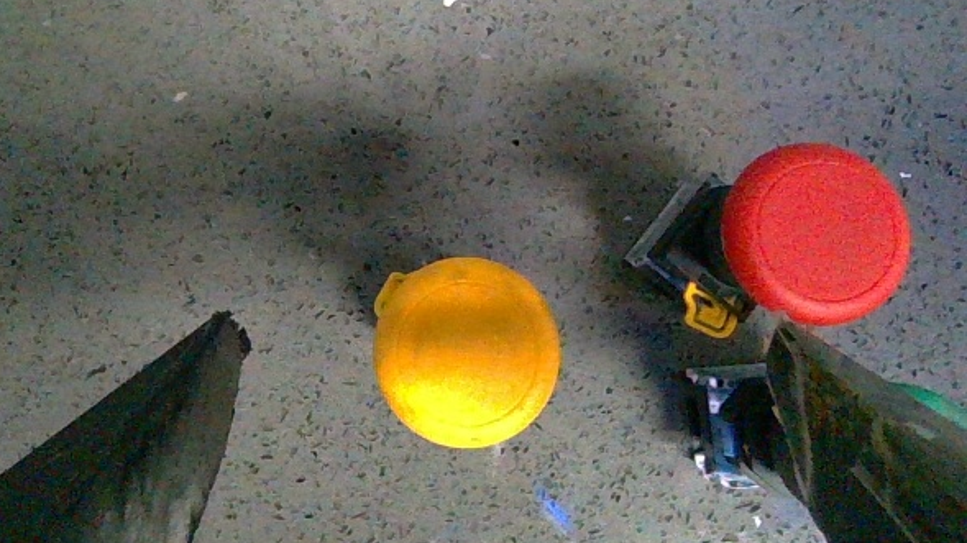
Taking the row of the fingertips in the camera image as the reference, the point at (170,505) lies below it.
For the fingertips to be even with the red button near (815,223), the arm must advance 0.037 m.
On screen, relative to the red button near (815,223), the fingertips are lower.
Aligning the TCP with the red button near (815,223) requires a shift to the right.
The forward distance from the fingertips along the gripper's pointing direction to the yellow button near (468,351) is 0.022 m.
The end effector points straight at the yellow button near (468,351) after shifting 0.003 m left and 0.023 m down.
